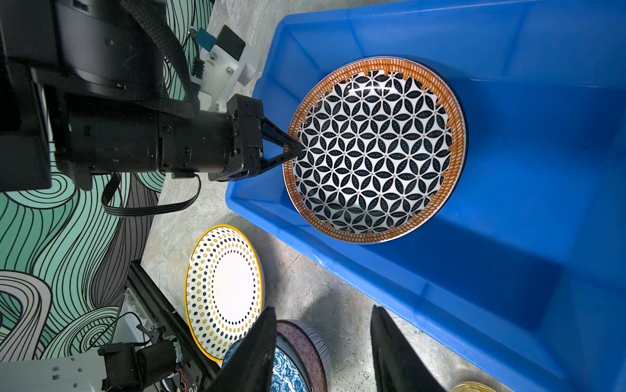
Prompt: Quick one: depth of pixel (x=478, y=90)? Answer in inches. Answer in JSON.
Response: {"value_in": 9.5}

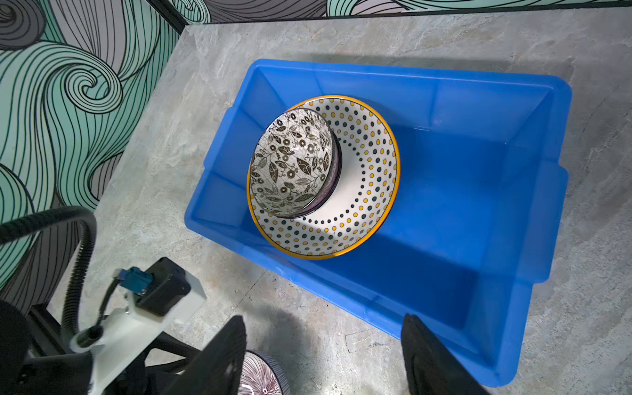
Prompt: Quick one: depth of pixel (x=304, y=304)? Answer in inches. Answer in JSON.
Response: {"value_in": 12.8}

